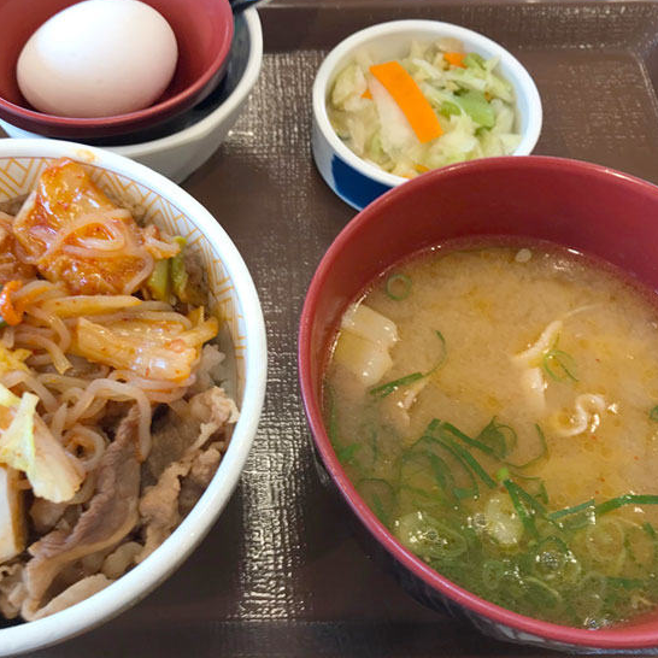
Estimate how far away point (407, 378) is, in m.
0.225
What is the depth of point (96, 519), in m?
0.194
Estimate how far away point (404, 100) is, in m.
0.312
